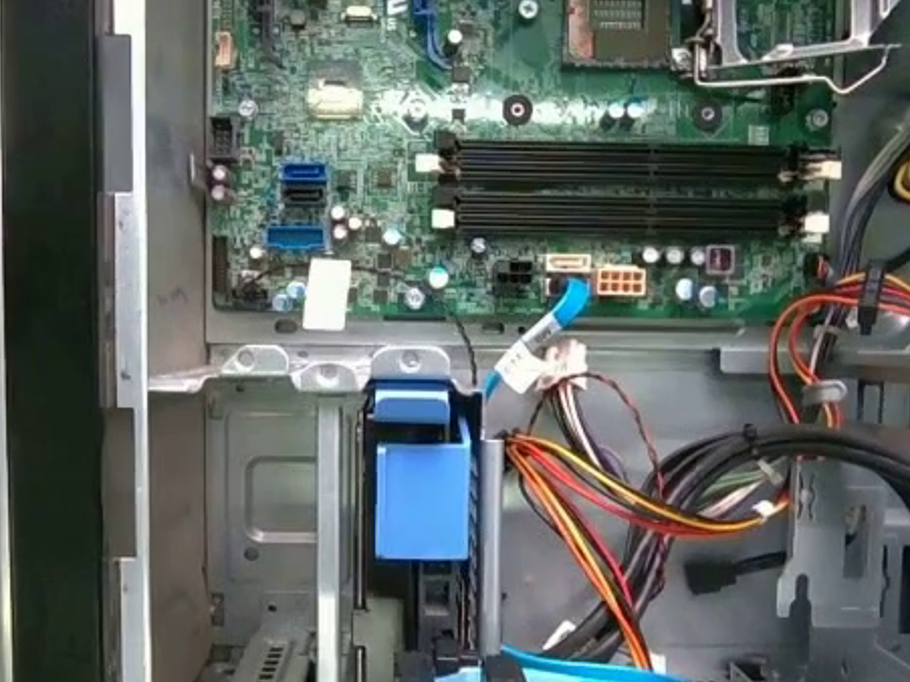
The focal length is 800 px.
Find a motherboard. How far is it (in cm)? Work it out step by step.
Location: (461, 111)
Opposite edges: (212, 105), (832, 105)
Size in pixels = 832 - 212 = 620 px
Real size ≈ 24.2 cm
Distance from the camera = focal length * real size / size in pixels = 800 * 24.2 / 620 = 31.2 cm
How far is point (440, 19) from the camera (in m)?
0.308
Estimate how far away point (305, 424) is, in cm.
33.2
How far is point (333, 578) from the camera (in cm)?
18.2
